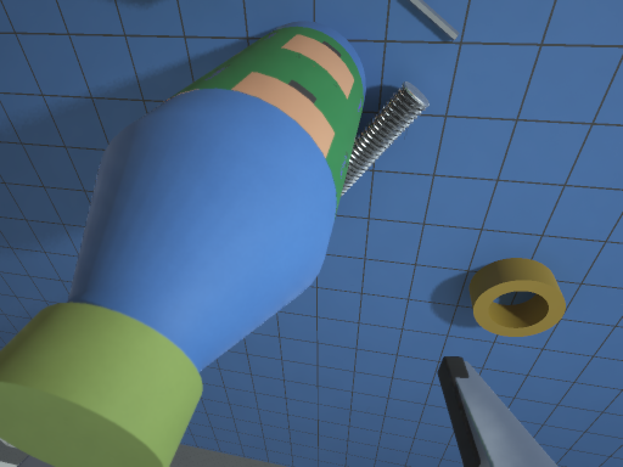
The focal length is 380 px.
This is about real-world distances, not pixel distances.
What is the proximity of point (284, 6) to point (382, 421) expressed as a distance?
1.161 feet

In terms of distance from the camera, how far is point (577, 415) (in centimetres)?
30.1

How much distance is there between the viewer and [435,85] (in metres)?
0.175

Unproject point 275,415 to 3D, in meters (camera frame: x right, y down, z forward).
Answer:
(-0.038, 0.193, 0.399)

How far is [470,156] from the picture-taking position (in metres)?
0.192

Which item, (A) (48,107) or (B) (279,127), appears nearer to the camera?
(B) (279,127)

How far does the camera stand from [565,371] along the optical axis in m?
0.273

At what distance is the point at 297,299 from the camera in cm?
28.3

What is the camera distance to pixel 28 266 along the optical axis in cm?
32.4

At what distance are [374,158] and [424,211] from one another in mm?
52

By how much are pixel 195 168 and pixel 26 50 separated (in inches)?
8.14

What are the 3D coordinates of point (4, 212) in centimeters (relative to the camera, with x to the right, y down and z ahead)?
(-23.4, -1.6, 28.7)

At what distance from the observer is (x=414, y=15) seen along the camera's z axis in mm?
160

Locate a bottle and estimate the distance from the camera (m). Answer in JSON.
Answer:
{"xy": [187, 251], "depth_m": 0.065}

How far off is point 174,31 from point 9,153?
0.158 m

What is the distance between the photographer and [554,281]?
0.214 metres

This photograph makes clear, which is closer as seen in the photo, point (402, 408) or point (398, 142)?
point (398, 142)

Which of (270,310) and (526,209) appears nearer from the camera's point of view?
(270,310)

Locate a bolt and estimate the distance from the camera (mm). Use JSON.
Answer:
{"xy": [385, 130], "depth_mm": 174}
